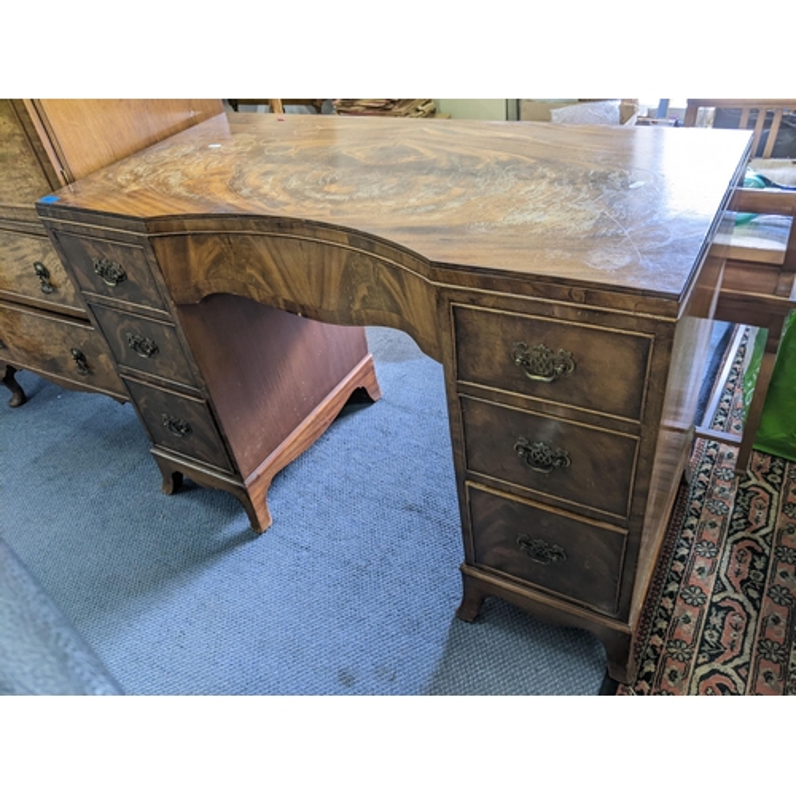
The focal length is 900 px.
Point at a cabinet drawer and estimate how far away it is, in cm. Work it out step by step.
Position in the image: (553, 360)
Opposite edges: (456, 338), (645, 381)
Size in the image = sqrt((645 - 456)**2 + (381 - 338)**2) = 194 px
Real size ~ 27.7 cm
Distance from the camera = focal length * real size / size in the image = 900 * 27.7 / 194 = 128.5 cm
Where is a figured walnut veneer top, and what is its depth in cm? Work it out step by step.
Position in the image: (449, 190)
Opposite edges: (62, 190), (721, 204)
Size in the image = sqrt((721 - 62)**2 + (204 - 190)**2) = 659 px
Real size ~ 109.2 cm
Distance from the camera = focal length * real size / size in the image = 900 * 109.2 / 659 = 149.1 cm
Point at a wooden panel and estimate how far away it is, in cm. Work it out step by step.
Position in the image: (312, 290)
Opposite edges: (153, 249), (433, 300)
Size in the image = sqrt((433 - 153)**2 + (300 - 249)**2) = 285 px
Real size ~ 48.0 cm
Distance from the camera = focal length * real size / size in the image = 900 * 48.0 / 285 = 151.6 cm
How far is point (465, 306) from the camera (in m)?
1.301
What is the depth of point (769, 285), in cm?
180.6
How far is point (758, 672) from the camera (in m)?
1.633
